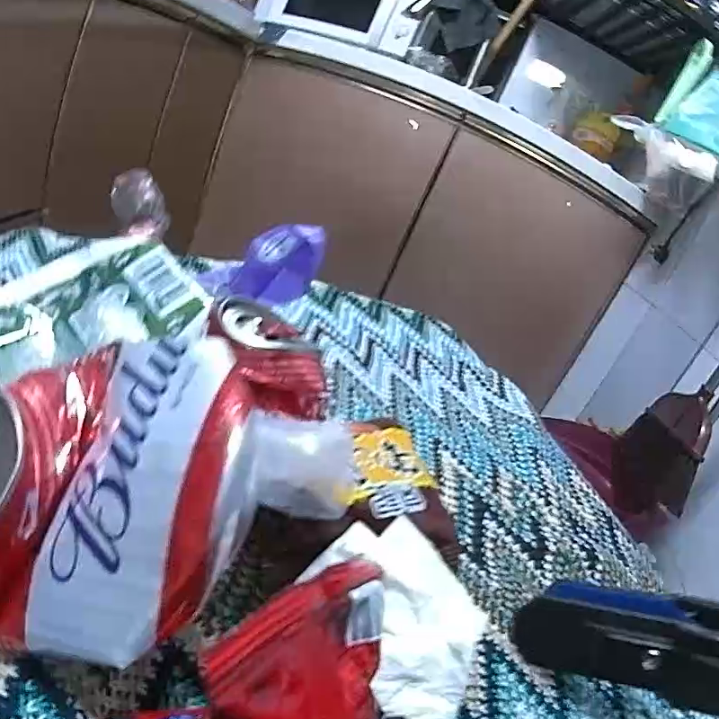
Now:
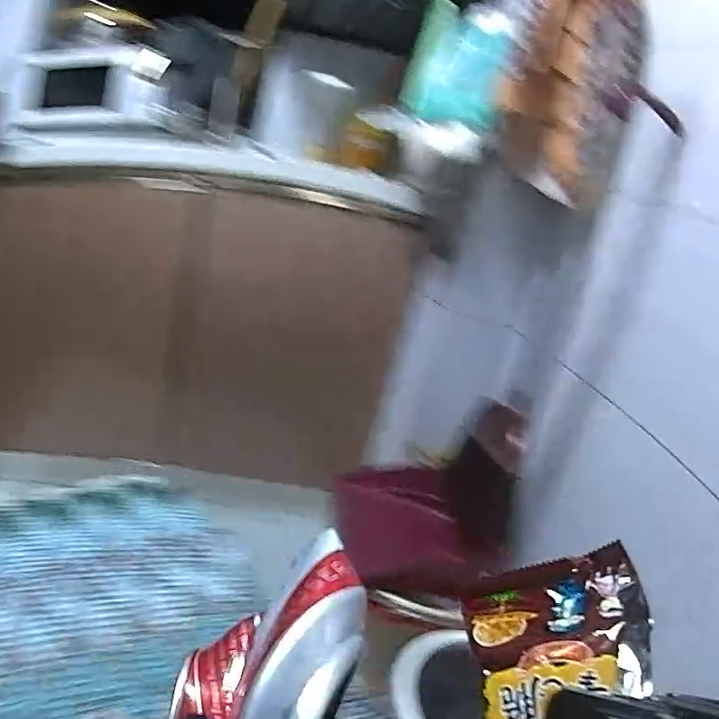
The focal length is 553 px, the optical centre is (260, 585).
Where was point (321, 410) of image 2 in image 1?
[506, 360]
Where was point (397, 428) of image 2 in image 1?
[574, 397]
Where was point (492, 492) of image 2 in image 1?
[669, 465]
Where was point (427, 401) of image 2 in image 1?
[611, 380]
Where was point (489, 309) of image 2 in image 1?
[686, 318]
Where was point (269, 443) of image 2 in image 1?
hidden
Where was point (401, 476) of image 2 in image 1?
[579, 435]
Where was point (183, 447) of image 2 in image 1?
hidden
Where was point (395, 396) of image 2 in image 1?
[578, 369]
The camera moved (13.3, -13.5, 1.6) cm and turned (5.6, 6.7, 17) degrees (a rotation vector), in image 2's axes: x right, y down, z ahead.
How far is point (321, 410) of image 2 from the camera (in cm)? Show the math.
Match in image 1: (506, 360)
Lens distortion: too large to triangulate
Depth ≈ 116.5 cm
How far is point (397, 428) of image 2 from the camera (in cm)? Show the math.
Match in image 1: (574, 397)
Lens distortion: too large to triangulate
Depth ≈ 106.6 cm
